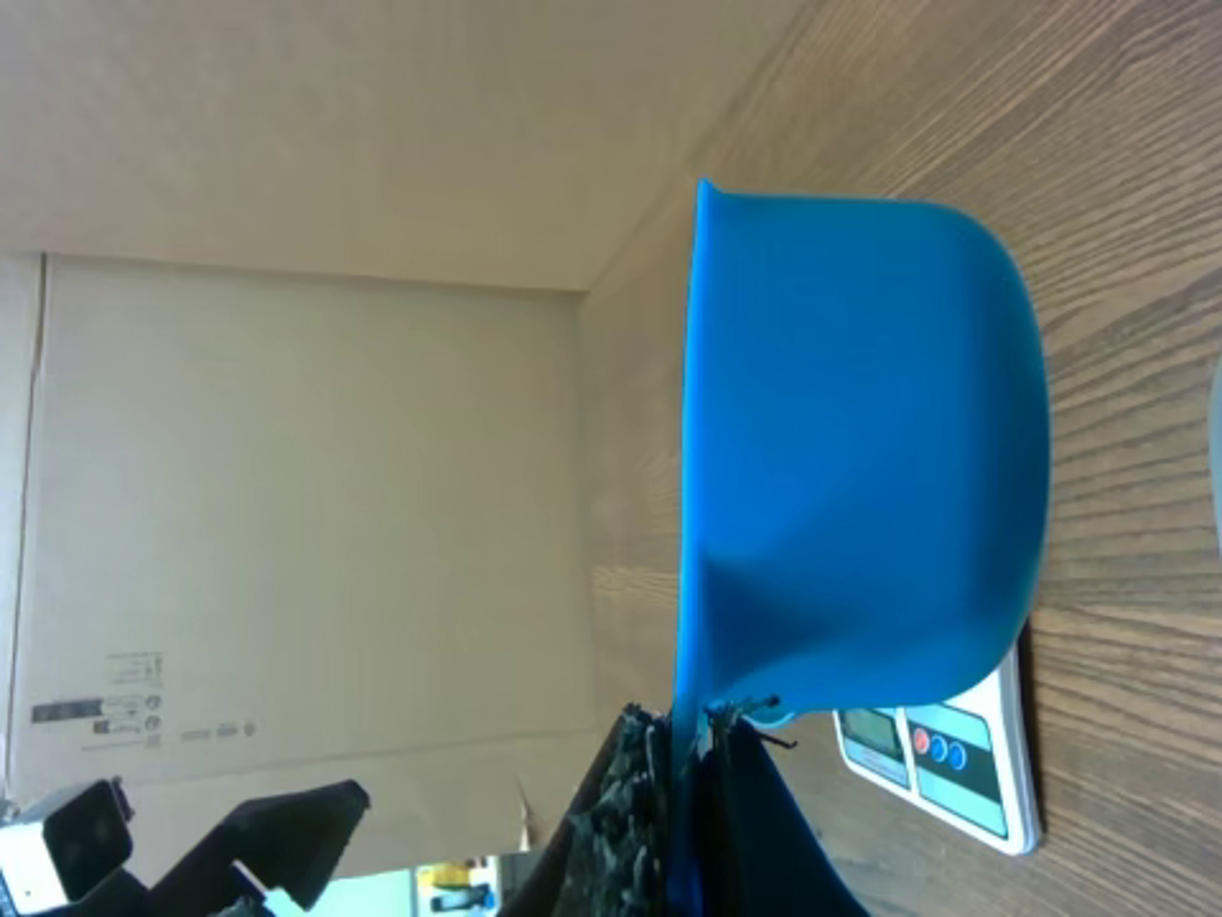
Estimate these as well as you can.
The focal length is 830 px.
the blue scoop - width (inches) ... 1.8
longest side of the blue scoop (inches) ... 2.7
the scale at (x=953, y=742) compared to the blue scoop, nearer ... blue scoop
